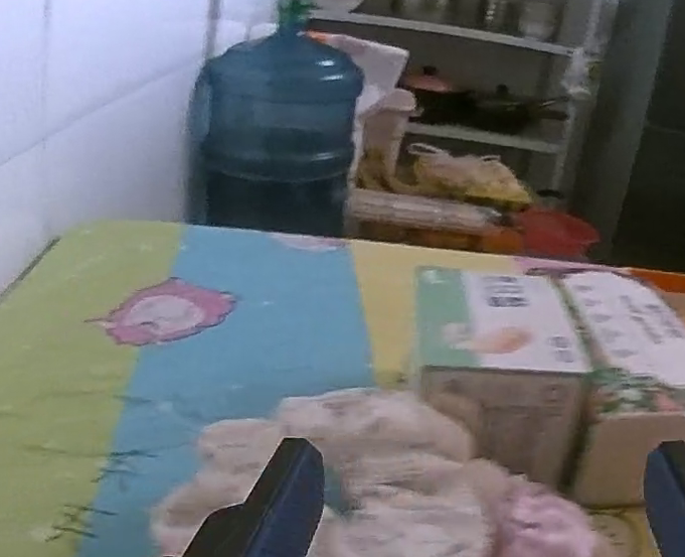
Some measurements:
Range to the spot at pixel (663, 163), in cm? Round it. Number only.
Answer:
186
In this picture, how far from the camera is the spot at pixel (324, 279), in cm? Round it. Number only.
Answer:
43
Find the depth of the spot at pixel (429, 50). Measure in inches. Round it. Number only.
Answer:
85
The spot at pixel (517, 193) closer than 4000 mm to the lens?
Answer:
Yes
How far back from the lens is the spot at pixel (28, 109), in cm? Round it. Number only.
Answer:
41
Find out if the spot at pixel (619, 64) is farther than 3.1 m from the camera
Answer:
No
